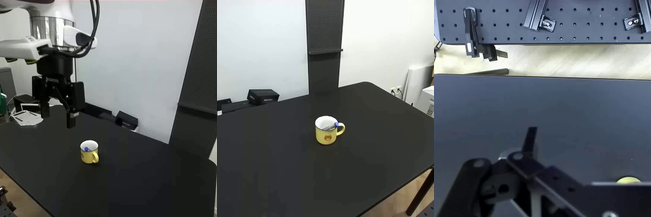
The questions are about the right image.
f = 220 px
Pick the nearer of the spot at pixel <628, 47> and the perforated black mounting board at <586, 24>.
perforated black mounting board at <586, 24>
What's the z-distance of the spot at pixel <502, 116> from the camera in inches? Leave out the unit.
23.6
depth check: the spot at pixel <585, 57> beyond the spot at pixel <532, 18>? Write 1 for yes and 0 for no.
1
